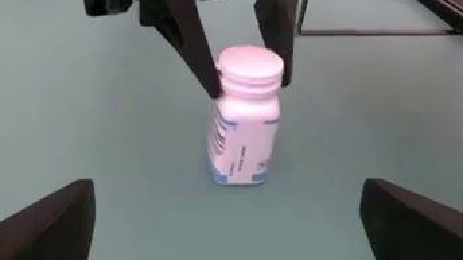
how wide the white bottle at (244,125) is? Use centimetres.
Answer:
4.0 centimetres
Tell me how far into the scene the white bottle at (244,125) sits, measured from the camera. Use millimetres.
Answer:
258 millimetres
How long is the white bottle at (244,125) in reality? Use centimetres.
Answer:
8.9 centimetres
